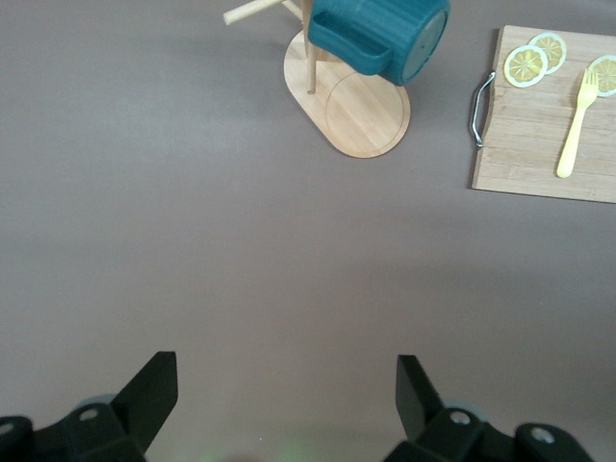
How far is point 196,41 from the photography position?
1.834 ft

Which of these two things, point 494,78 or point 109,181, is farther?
point 109,181

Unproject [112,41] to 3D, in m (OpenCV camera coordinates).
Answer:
(-0.301, -0.292, 0.559)

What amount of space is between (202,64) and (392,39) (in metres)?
0.365

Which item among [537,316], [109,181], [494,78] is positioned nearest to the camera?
[494,78]

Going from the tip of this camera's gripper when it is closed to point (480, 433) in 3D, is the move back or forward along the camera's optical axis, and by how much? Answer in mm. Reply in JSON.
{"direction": "back", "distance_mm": 65}

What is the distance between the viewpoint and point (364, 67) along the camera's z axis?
300 millimetres

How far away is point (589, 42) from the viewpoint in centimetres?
54.4

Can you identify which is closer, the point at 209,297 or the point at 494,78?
the point at 494,78

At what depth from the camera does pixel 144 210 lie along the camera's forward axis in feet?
1.985

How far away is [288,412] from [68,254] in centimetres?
46.7

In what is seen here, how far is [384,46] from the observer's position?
1.006ft

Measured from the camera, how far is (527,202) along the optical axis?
60.1 centimetres

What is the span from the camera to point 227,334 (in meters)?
0.644

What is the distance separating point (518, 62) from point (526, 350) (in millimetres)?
475

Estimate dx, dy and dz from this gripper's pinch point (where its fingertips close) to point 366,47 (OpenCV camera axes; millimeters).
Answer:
(56, -216, 141)

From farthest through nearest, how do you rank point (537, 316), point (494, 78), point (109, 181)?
point (537, 316)
point (109, 181)
point (494, 78)

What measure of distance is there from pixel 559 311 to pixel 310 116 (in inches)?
21.02

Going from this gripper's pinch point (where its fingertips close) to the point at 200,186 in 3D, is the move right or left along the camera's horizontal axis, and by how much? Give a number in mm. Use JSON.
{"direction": "left", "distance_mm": 167}

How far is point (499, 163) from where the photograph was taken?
1.886 ft

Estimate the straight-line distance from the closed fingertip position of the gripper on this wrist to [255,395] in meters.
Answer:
0.556

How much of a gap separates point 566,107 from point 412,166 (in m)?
0.243

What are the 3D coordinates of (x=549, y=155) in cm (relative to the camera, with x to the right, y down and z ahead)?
(36.8, -12.3, 57.2)

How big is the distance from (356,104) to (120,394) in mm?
528

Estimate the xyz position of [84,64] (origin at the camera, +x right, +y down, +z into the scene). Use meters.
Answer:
(-0.346, -0.260, 0.565)

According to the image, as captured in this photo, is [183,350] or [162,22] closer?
[162,22]

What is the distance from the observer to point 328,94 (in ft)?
1.848
